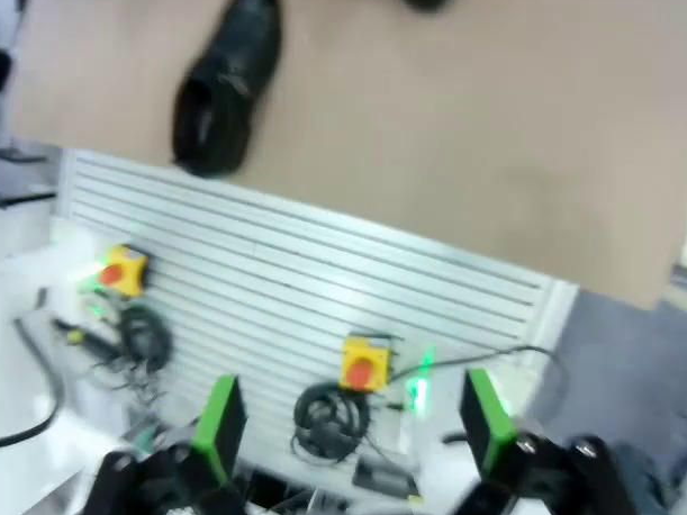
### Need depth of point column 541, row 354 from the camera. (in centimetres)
roughly 61.6 cm

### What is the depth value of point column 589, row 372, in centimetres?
roughly 131.9 cm

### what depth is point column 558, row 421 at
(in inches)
roughly 54.7 in

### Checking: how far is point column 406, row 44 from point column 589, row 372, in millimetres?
roughly 1413 mm

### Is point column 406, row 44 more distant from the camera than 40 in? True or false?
false

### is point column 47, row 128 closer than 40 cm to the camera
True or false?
false

